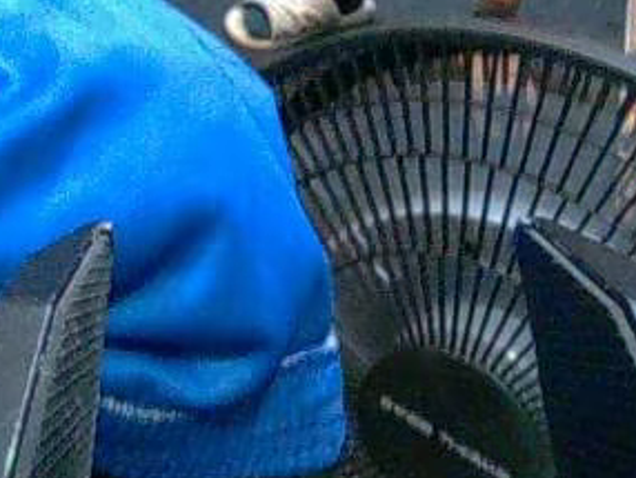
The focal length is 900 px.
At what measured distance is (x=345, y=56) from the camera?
0.333 m

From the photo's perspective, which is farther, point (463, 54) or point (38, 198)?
point (463, 54)

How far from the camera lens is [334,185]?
1.177ft

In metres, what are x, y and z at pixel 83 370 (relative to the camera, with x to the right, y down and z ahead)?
(-0.025, 0.014, 0.095)

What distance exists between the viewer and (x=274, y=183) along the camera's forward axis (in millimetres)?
167

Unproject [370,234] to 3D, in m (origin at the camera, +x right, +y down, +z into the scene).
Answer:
(0.020, -0.002, 0.361)

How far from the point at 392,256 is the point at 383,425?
2.85 inches

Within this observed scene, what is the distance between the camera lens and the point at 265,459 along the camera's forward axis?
0.181m

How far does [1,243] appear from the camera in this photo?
0.413 ft

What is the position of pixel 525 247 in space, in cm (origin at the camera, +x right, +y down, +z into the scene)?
(2.5, 0.1, 11.5)

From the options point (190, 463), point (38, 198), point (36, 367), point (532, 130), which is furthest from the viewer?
point (532, 130)

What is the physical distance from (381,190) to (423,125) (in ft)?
0.107

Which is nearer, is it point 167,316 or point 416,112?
point 167,316

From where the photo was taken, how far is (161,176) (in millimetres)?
141

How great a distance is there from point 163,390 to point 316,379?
1.76 inches

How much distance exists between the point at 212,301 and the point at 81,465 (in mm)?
58

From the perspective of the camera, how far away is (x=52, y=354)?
0.275ft

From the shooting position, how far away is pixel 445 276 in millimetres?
355

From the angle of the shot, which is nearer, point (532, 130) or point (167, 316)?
point (167, 316)

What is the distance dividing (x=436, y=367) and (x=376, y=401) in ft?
0.100

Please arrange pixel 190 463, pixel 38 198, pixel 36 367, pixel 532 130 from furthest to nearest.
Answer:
pixel 532 130 > pixel 190 463 > pixel 38 198 > pixel 36 367

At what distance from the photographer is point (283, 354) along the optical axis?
171mm

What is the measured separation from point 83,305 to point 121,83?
57 millimetres
